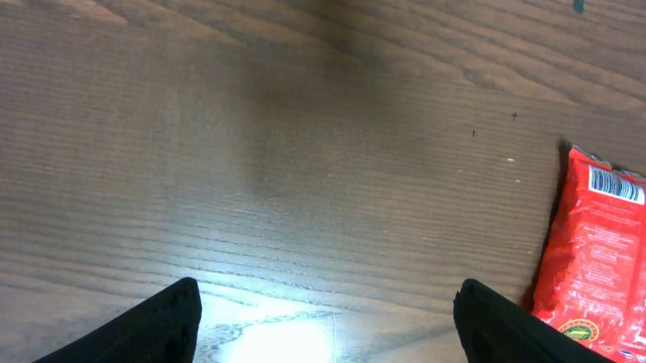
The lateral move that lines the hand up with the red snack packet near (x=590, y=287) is 19.6 cm to the right.
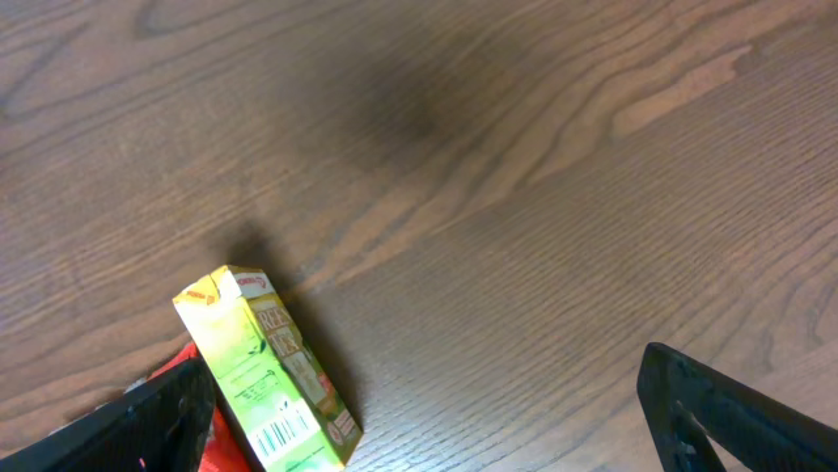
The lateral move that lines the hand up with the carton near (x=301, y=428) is 6.2 cm to the left.
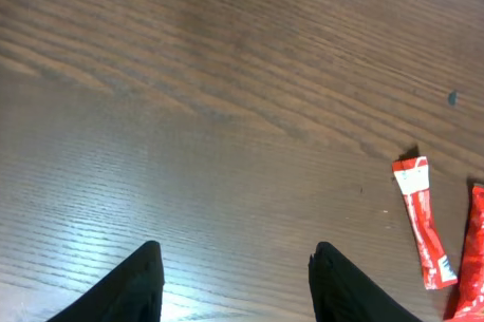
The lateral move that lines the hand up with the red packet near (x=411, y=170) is 18.1 cm to the right.
